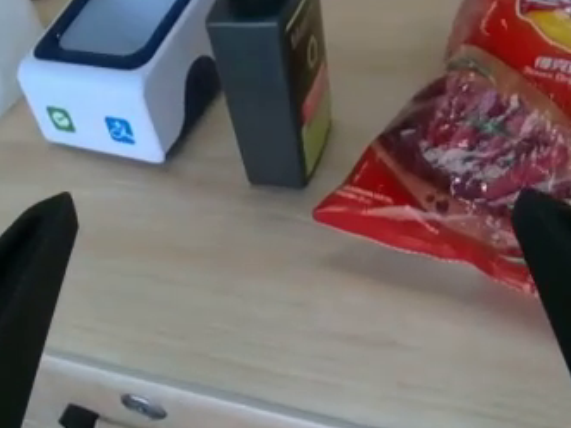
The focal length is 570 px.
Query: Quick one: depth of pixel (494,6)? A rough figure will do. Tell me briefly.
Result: Depth: 10 inches.
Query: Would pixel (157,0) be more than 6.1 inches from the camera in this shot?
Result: Yes.
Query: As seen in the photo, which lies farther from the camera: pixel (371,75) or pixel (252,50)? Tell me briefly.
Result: Farther: pixel (371,75)
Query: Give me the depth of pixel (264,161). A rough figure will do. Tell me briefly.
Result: 11 inches.
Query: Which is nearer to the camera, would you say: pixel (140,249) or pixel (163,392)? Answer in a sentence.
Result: That's pixel (163,392).
